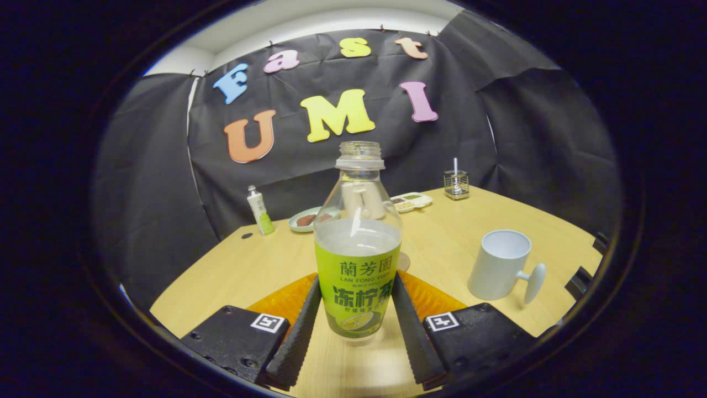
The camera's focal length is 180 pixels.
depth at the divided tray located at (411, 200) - 64.5 cm
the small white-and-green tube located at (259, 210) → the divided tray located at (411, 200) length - 56.5 cm
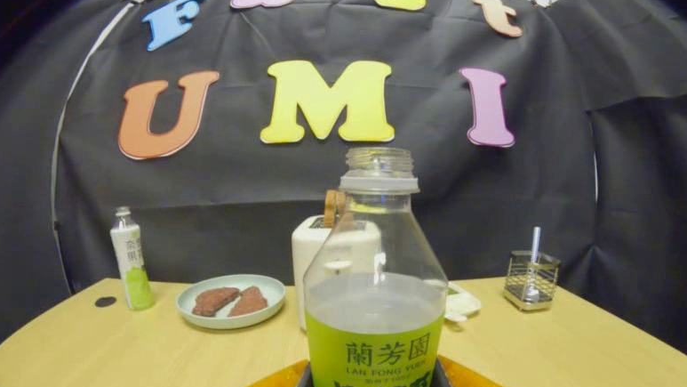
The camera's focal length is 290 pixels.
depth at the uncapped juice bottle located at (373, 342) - 8.7 cm
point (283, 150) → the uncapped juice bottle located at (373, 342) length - 65.6 cm
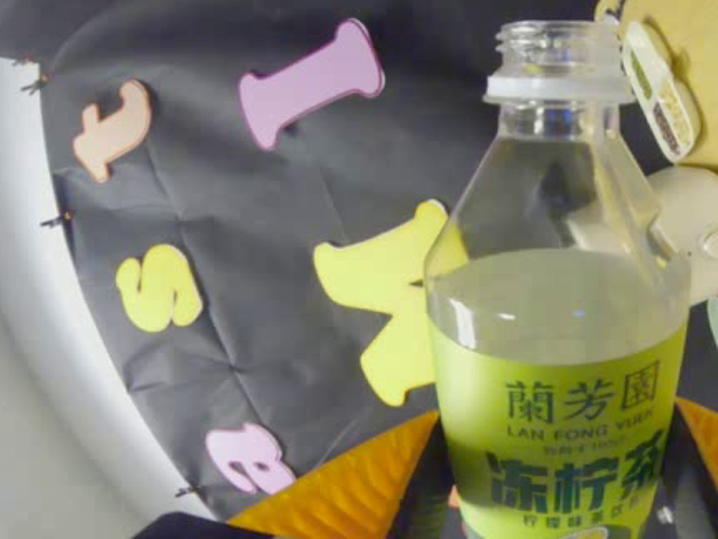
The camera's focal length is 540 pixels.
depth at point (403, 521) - 9.5 cm
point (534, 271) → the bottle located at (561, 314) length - 1.0 cm
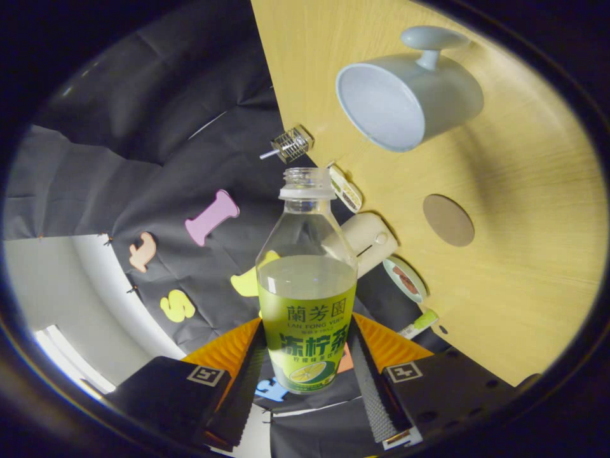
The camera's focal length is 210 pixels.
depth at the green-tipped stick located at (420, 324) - 50.8 cm
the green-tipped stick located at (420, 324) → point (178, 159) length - 133.4 cm
